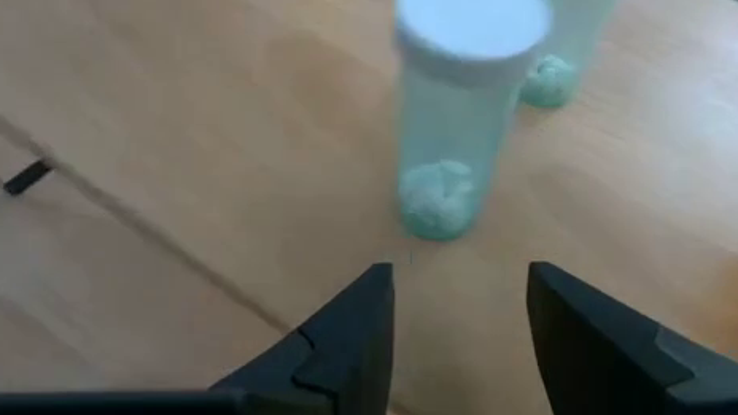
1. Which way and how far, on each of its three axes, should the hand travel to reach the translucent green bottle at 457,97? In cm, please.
0.4 cm to the left, 4.0 cm up, 0.5 cm back
